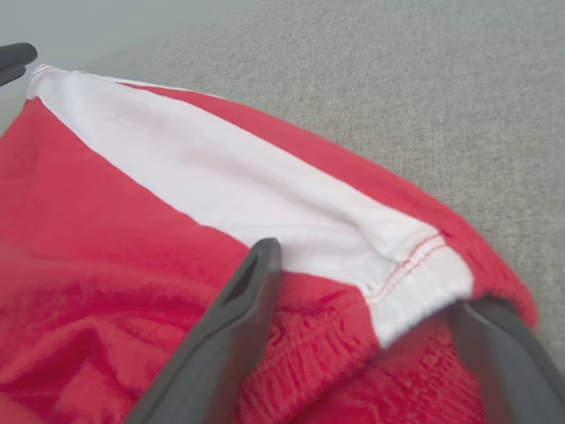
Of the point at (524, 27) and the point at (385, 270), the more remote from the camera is the point at (524, 27).
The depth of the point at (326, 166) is 0.118 metres.
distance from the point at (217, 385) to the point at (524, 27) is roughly 0.145 metres
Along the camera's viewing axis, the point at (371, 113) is 0.134 metres out.
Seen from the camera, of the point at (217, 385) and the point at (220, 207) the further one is the point at (220, 207).
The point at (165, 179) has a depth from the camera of 0.153 metres.
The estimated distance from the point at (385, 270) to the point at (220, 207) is 0.061 metres.
